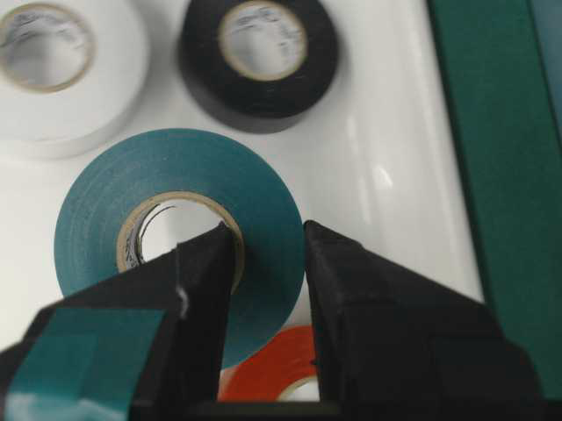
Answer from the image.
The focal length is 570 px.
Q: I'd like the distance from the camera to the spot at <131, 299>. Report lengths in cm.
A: 9.2
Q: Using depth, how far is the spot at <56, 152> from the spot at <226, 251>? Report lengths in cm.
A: 11.6
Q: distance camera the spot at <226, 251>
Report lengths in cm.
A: 13.6
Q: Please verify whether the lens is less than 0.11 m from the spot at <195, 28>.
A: nope
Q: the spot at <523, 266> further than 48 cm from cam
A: nope
